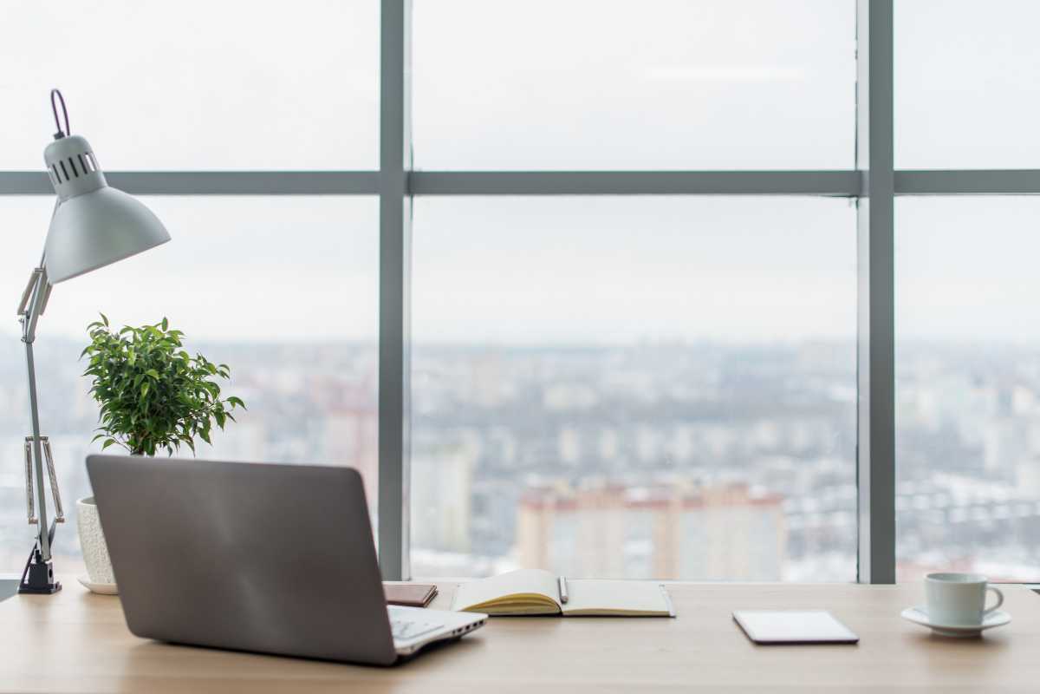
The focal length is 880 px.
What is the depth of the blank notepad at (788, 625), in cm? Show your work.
Edge pixels: (739, 627), (848, 627)
Physical size ≈ 17.2 cm
Apparent size = 848 - 739 = 109 px
Distance from the camera = focal length · physical size / apparent size = 880 · 17.2 / 109 = 138.9 cm
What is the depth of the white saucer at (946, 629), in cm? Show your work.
Edge pixels: (901, 616), (1011, 620)
Physical size ≈ 16.7 cm
Apparent size = √((1011 - 901)² + (620 - 616)²) = 110 px
Distance from the camera = focal length · physical size / apparent size = 880 · 16.7 / 110 = 133.6 cm
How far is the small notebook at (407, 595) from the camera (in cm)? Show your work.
Edge pixels: (384, 590), (437, 594)
Physical size ≈ 9.6 cm
Apparent size = √((437 - 384)² + (594 - 590)²) = 53 px
Distance from the camera = focal length · physical size / apparent size = 880 · 9.6 / 53 = 159.4 cm
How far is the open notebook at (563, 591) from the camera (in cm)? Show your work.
Edge pixels: (455, 593), (669, 594)
Physical size ≈ 36.8 cm
Apparent size = √((669 - 455)² + (594 - 593)²) = 214 px
Distance from the camera = focal length · physical size / apparent size = 880 · 36.8 / 214 = 151.3 cm
